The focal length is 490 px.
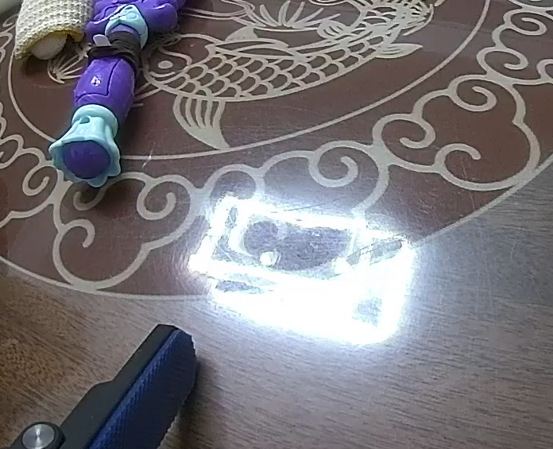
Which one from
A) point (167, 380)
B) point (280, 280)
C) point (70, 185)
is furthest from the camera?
point (70, 185)

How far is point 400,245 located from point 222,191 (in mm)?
51

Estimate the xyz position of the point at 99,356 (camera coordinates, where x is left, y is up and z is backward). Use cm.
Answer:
(4.6, -3.3, -11.5)

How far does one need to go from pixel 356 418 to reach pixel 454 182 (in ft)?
0.214

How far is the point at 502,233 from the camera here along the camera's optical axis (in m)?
0.110

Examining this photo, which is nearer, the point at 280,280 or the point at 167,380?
the point at 167,380

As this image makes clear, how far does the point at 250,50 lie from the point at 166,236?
0.077 m

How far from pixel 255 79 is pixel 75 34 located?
94 millimetres

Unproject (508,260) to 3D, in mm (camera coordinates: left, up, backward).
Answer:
(-54, -9, -106)

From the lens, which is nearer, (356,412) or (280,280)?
(356,412)

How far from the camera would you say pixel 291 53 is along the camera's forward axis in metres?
0.163

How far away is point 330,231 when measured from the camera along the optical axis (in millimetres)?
121

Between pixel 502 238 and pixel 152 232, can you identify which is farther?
pixel 152 232

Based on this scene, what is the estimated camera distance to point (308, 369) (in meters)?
0.103

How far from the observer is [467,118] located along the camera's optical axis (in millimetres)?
132

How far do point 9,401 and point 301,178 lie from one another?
0.103 m

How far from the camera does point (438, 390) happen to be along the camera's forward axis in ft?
0.310

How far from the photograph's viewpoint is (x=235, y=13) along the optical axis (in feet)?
0.604

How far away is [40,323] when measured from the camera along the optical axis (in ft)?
0.406

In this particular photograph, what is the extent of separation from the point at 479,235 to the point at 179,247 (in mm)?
77

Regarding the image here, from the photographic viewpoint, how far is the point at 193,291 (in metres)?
0.120

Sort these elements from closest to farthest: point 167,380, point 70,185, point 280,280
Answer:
point 167,380
point 280,280
point 70,185

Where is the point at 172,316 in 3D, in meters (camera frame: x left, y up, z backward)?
(0.026, -0.022, -0.117)
